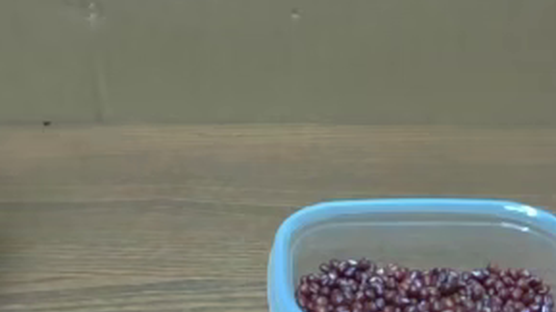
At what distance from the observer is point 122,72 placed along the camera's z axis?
2.002 ft

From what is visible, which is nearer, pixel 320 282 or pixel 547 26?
pixel 320 282

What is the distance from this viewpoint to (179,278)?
1.346 ft

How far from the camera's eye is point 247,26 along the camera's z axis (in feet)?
1.93

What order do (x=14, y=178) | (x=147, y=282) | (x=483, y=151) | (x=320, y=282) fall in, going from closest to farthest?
(x=320, y=282) < (x=147, y=282) < (x=14, y=178) < (x=483, y=151)

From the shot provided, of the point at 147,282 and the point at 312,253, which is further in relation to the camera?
the point at 147,282

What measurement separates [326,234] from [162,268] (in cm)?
13.0

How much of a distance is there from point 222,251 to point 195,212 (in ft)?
0.18

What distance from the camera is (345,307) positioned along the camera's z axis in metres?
0.32

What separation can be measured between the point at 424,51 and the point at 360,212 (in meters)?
0.30

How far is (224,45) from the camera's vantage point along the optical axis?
597mm

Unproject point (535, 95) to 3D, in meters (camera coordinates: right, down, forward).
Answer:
(0.249, -0.059, 0.619)

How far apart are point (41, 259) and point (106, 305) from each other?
0.07 m

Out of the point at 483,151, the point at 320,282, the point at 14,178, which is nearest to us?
the point at 320,282

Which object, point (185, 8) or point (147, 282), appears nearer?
point (147, 282)

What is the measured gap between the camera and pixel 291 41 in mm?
596

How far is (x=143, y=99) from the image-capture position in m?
0.62

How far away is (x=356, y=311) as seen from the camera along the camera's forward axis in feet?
1.04

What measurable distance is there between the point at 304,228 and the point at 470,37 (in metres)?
0.34

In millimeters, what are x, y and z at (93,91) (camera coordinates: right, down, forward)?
(-187, -65, 620)

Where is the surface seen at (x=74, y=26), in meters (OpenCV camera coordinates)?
(-0.197, -0.125, 0.590)

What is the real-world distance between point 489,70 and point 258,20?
8.86 inches

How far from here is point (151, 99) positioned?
0.62 m
